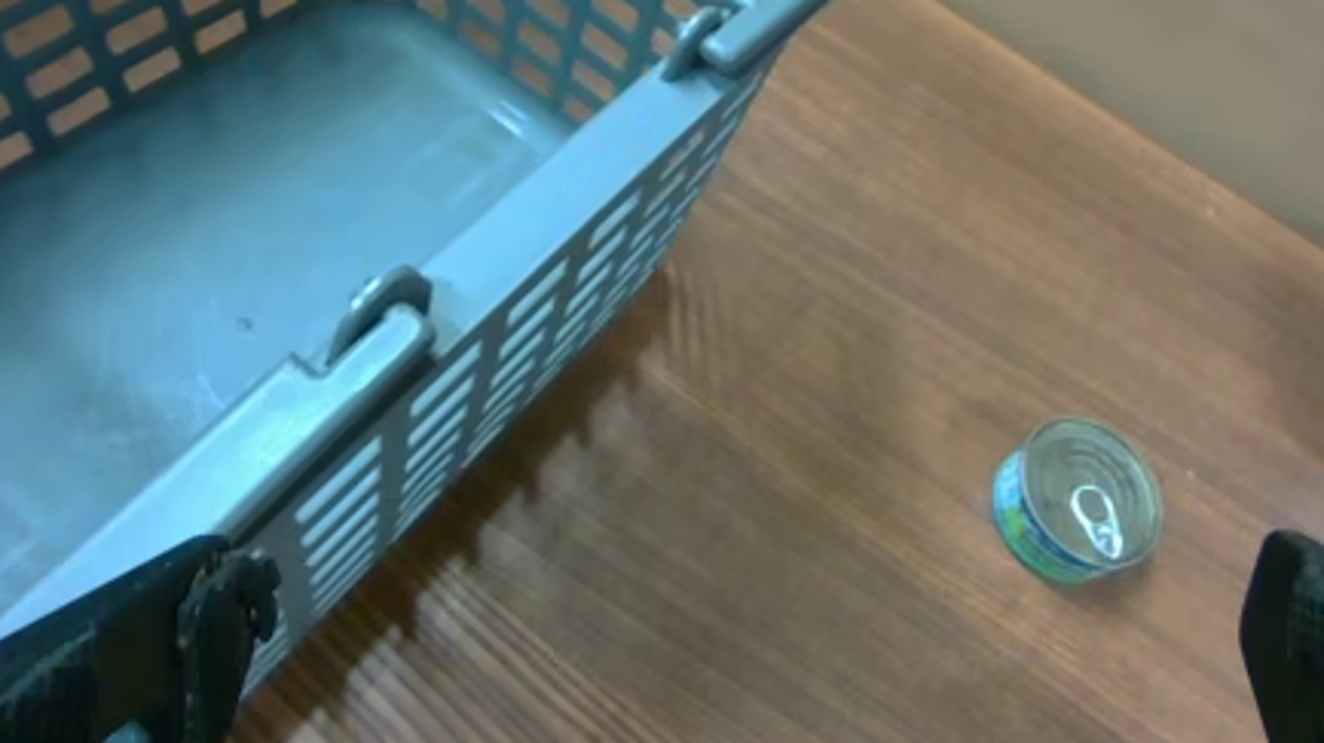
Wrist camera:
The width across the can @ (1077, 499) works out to 8 centimetres.
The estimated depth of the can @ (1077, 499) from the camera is 48 centimetres.
